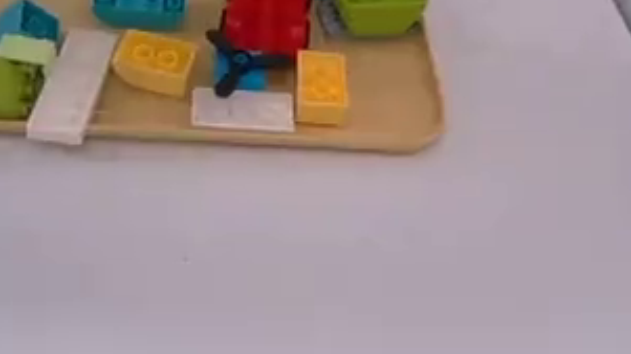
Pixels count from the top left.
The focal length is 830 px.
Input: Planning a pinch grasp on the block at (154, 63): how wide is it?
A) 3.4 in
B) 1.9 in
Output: B
